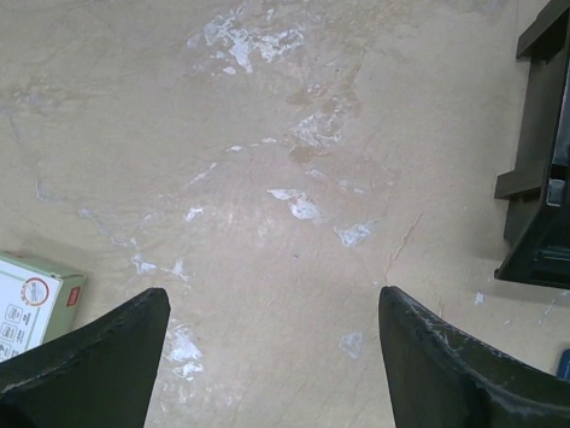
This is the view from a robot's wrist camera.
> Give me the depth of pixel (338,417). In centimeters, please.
About 29.7 centimeters
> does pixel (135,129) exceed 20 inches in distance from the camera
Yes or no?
No
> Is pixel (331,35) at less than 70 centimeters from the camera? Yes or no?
Yes
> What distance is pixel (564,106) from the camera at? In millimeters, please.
About 215 millimeters
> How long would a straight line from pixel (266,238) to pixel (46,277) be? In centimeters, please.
About 13.7 centimeters
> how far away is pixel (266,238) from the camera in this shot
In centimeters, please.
About 30.8 centimeters
